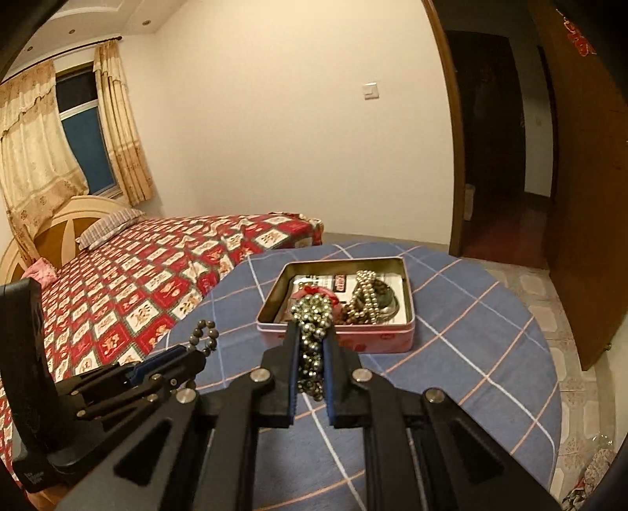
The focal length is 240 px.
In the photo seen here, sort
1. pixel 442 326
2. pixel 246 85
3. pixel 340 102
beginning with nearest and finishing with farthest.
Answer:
pixel 442 326 < pixel 340 102 < pixel 246 85

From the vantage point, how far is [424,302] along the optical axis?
12.72 inches

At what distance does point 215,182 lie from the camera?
6.504 ft

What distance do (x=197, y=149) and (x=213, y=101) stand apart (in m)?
0.502

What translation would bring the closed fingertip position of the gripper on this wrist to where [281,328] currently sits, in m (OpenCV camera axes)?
(-0.032, 0.037, 0.159)

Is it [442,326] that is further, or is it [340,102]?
[340,102]

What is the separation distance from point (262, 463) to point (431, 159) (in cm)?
142.9

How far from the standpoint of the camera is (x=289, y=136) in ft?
4.706

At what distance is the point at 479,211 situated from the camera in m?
1.891

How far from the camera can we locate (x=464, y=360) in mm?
223

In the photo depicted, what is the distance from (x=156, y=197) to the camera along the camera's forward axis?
1986mm

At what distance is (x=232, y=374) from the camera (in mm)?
285

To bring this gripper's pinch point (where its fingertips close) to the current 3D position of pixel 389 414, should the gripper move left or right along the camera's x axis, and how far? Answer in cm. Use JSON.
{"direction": "right", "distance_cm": 2.3}

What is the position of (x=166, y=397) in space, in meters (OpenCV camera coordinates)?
(-0.081, 0.074, 0.106)

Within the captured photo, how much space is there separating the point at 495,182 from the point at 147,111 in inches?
148.77

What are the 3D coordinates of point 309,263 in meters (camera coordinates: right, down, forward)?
(0.004, -0.009, 0.402)

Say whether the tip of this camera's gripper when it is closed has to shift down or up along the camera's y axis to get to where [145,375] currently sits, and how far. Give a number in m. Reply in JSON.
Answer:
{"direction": "down", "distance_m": 0.039}

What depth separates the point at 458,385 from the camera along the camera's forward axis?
202mm

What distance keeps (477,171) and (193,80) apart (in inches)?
119.77

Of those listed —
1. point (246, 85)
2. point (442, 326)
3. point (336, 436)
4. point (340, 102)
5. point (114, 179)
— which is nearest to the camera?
point (336, 436)

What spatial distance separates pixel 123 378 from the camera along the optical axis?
0.427 feet

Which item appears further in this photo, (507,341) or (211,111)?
(211,111)

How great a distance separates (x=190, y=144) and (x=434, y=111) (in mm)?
2022

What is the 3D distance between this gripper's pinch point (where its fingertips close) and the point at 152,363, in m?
0.124

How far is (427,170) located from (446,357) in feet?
4.075

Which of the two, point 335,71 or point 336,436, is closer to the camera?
point 336,436

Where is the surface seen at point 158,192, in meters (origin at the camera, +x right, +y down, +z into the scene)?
(-1.480, -0.758, 1.987)
